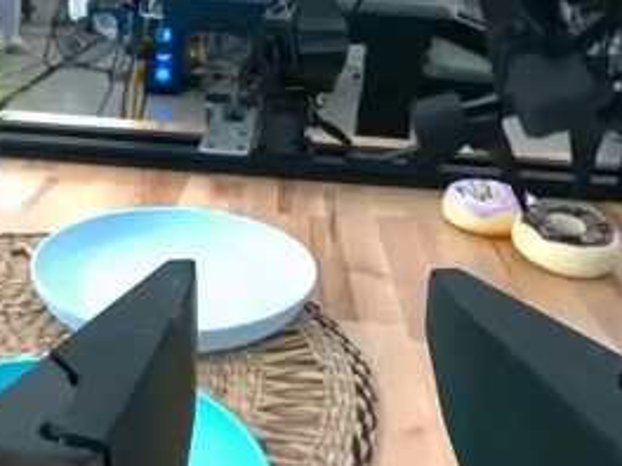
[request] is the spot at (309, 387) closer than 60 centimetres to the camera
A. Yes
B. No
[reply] A
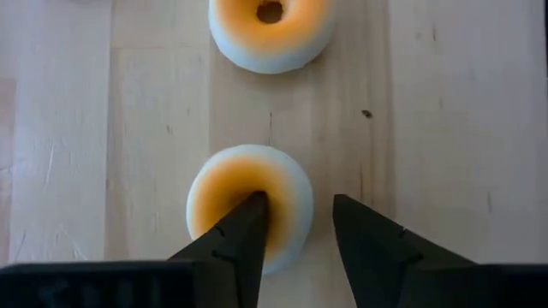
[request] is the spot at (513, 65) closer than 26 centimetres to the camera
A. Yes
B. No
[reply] A
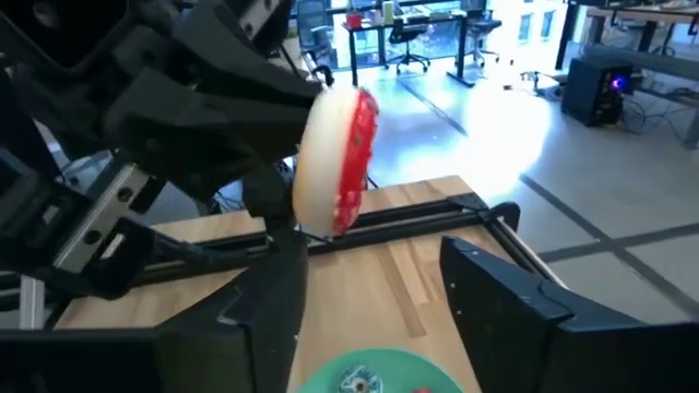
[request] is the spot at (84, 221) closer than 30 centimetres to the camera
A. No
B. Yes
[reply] B
